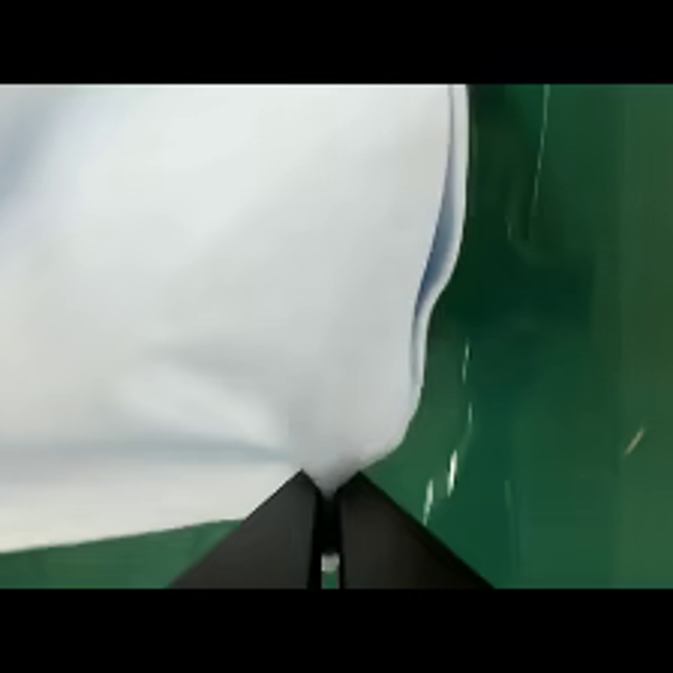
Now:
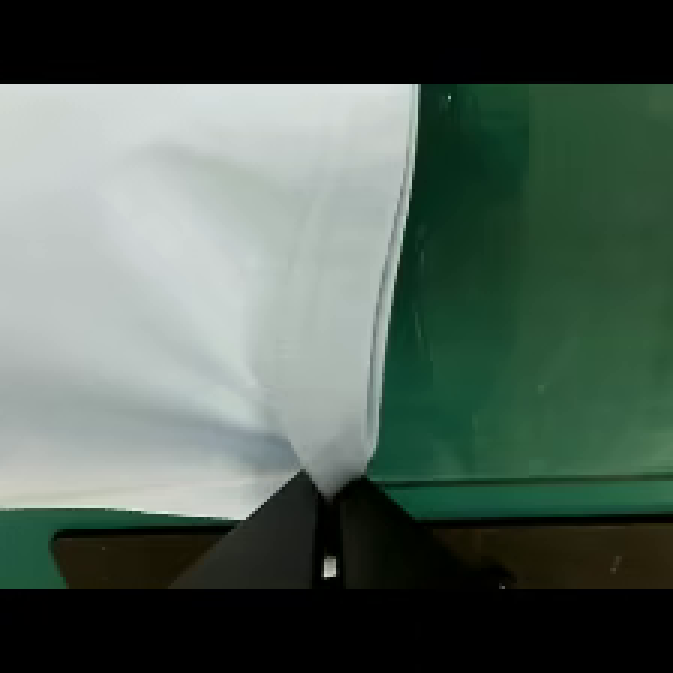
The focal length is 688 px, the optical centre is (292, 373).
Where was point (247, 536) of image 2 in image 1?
on the gripper
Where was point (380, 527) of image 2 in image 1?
on the gripper
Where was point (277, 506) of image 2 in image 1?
on the gripper
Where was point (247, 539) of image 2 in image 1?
on the gripper
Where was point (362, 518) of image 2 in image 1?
on the gripper
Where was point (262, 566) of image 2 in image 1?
on the gripper
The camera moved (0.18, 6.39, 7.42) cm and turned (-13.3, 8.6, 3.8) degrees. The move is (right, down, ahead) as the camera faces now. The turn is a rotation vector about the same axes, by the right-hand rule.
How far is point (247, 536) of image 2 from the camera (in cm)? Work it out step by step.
In image 1: it moves with the camera, so can't triangulate
Depth: about 12.4 cm
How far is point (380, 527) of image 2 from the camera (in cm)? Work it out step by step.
In image 1: it moves with the camera, so can't triangulate
Depth: about 12.8 cm
